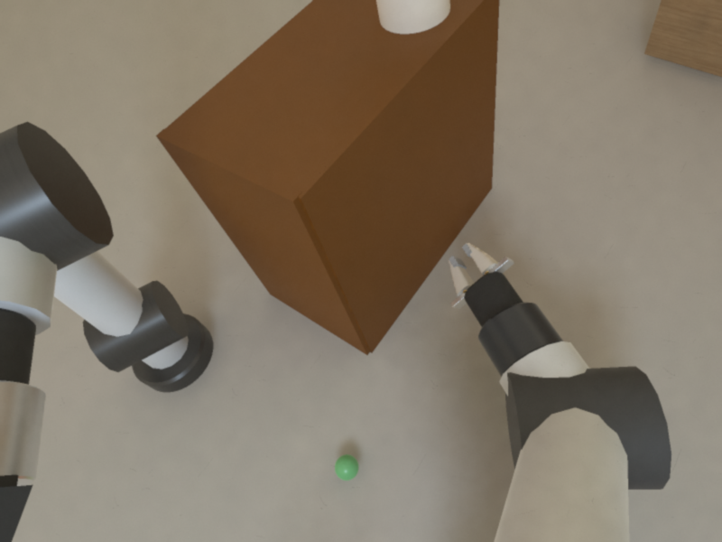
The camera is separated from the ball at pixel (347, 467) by 55.3 centimeters.
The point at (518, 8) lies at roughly 102.9 centimeters from the camera.
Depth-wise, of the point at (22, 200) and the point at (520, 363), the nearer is the point at (22, 200).
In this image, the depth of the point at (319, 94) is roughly 46.3 centimeters.
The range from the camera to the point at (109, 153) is 104.5 centimeters.
